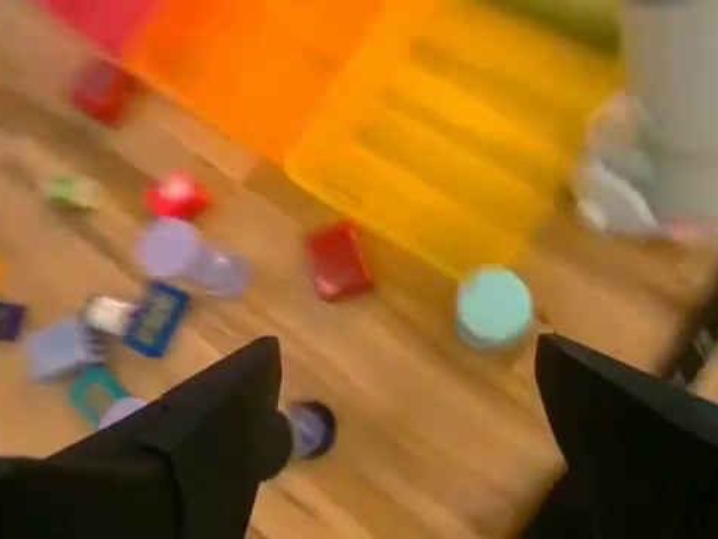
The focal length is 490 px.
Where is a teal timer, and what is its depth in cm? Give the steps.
Position in the image: (495, 306)
Edges: (456, 308), (533, 308)
Span in the image = 533 - 456 = 77 px
True span ~ 4.6 cm
Depth = focal length * true span / span in the image = 490 * 4.6 / 77 = 29.3 cm
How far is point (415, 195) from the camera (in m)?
0.42
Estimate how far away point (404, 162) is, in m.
0.43
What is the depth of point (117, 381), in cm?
42.6
